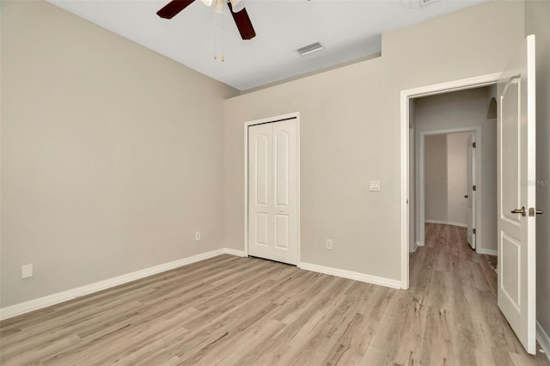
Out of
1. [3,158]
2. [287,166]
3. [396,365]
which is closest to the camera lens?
[396,365]

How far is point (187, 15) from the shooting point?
2.75 meters

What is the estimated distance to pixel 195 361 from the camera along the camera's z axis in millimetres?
1706

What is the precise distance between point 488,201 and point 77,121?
615 centimetres

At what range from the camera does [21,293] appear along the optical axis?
7.73 ft

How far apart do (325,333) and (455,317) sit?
48.1 inches

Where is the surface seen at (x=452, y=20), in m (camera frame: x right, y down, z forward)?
(1.87, -1.71, 2.63)

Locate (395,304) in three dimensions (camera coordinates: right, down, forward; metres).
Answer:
(1.20, 1.21, 2.49)

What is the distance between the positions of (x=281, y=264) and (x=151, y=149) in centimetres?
251

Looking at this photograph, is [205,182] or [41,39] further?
[205,182]

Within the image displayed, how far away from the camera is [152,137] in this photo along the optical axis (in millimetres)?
3461

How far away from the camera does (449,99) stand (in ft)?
15.6

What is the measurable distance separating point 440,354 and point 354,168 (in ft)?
6.62

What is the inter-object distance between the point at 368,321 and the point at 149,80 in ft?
12.6

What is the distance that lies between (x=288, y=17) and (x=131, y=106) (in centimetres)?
222

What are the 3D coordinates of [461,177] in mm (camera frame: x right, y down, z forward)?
(5310, -159, 7109)

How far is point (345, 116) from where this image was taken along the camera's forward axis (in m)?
3.28

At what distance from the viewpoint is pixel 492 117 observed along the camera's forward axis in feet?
14.3

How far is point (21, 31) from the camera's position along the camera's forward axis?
2387mm

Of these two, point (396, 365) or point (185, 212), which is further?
point (185, 212)

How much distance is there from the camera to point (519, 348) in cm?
181

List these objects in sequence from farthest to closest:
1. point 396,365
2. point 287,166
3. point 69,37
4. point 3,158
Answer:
point 287,166 > point 69,37 > point 3,158 > point 396,365

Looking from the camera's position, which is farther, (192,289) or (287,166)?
(287,166)
